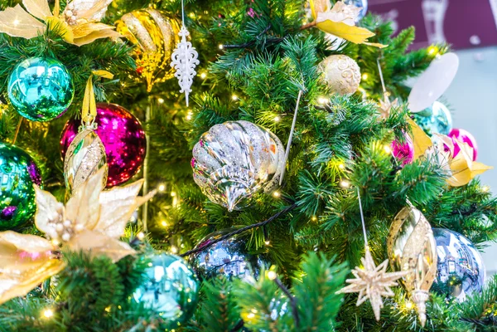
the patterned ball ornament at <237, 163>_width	10 centimeters
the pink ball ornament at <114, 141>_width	11 centimeters
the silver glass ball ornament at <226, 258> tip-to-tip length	9 centimeters
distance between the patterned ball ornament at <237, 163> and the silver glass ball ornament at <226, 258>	11 centimeters
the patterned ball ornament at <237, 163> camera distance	81 centimeters
